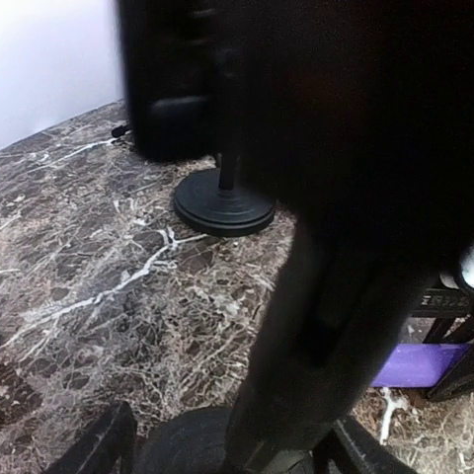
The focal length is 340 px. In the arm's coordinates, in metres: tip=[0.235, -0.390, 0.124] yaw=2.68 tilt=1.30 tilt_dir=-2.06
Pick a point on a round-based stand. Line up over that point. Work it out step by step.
Round-based stand: pixel (211, 209)
Going straight down, the gripper lands: below the picture
Error right in the picture ≈ 0.000 m
Error up in the picture ≈ 0.239 m
Picture right, in the arm's axes = (cos(yaw), sin(yaw)) = (cos(2.68), sin(2.68)) = (-0.895, 0.445)
Picture up, in the arm's axes = (-sin(yaw), cos(yaw)) = (-0.445, -0.895)
Move = error right × picture right + error up × picture up = 0.000 × (-0.895, 0.445) + 0.239 × (-0.445, -0.895) = (-0.106, -0.214) m
Target = tip + move = (0.235, -0.390) + (-0.106, -0.214) = (0.129, -0.604) m
Length of the move = √((-0.106)² + (-0.214)²) = 0.239 m
Lined up before the move (within 0.02 m)? 0.239 ≥ 0.02, so no
